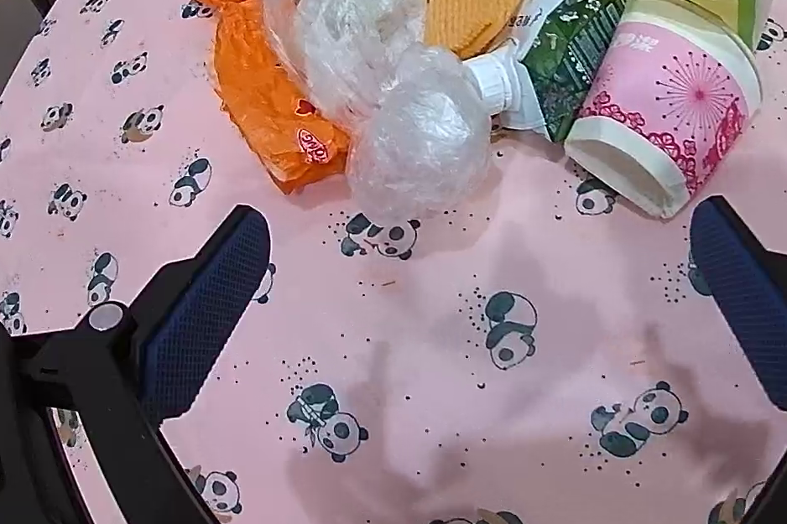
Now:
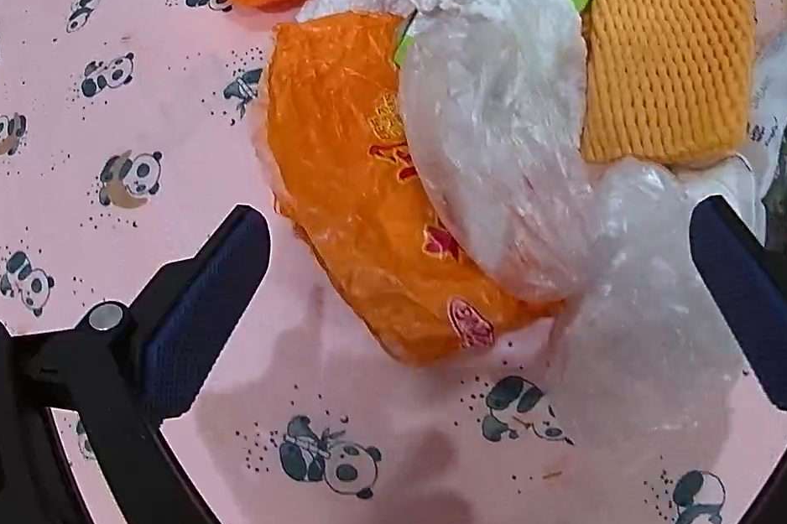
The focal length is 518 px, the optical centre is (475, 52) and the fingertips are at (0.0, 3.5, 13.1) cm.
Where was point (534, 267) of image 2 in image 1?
[357, 114]
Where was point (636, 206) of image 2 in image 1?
[414, 67]
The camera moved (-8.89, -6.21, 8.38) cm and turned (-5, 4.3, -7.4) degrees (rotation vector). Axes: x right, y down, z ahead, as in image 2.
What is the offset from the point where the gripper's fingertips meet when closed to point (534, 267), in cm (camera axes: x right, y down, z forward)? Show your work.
Same point in image 1: (357, 114)
Lens distortion: small
Without the rotation = (357, 114) rotated by (5, -4.3, 7.4) degrees = (312, 51)
Parallax in x = 312 − 534 = -222 px
Pixels from centre = 312 − 475 = -163 px
Depth = (focal length × move right − pixels from centre × move ahead) ÷ parallax = (518 × (-8.89) − (-163) × 8.38) ÷ (-222) = (-4605.02 − (-1365.94)) ÷ (-222) = -3239.08 ÷ (-222) = 14.6 cm
Right of the camera ≈ 1.8 cm
Down from the camera ≈ 6.5 cm
Offset = (right, down, depth) − fingertips = (1.8, 6.5, 14.6) − (0.0, 3.5, 13.1) = (1.8, 3.0, 1.5) cm
Would closing now pinch that exact spot? no
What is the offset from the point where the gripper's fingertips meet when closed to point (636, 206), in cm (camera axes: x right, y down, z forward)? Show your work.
Same point in image 1: (414, 67)
Lens distortion: small
Without the rotation = (414, 67) rotated by (5, -4.3, 7.4) degrees = (376, 11)
Parallax in x = 376 − 636 = -260 px
Pixels from centre = 376 − 475 = -99 px
Depth = (focal length × move right − pixels from centre × move ahead) ÷ parallax = (518 × (-8.89) − (-99) × 8.38) ÷ (-260) = (-4605.02 − (-829.62)) ÷ (-260) = -3775.4 ÷ (-260) = 14.5 cm
Right of the camera ≈ 4.8 cm
Down from the camera ≈ 4.6 cm
Offset = (right, down, depth) − fingertips = (4.8, 4.6, 14.5) − (0.0, 3.5, 13.1) = (4.8, 1.1, 1.4) cm
Would closing now pinch that exact spot? maybe
